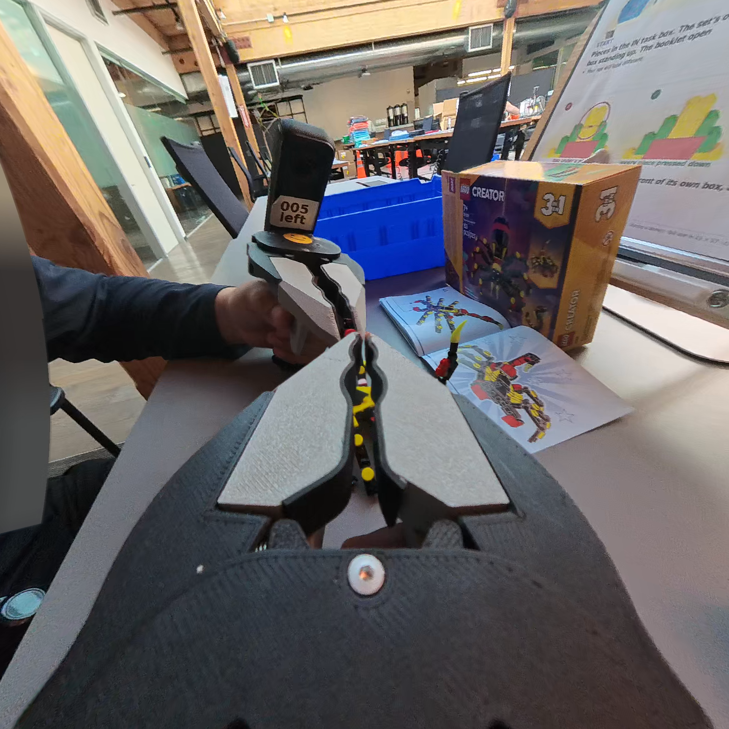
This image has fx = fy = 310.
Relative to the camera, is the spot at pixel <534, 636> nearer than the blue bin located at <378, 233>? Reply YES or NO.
YES
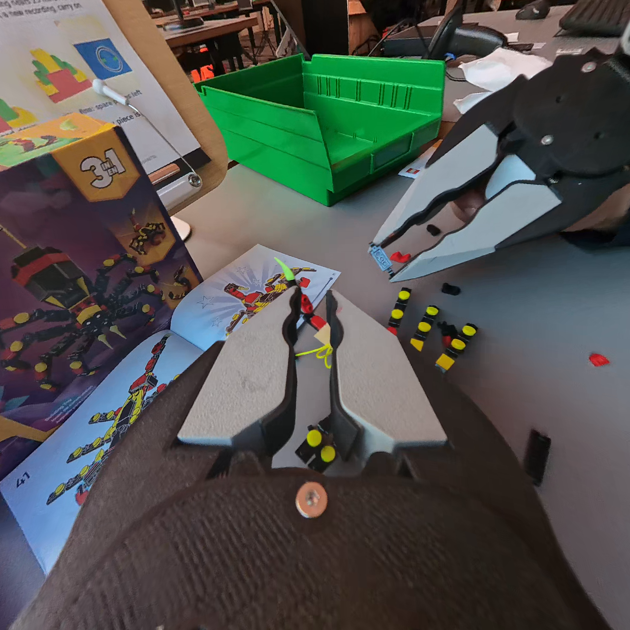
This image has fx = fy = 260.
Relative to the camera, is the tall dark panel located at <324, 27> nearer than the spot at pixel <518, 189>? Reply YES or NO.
NO
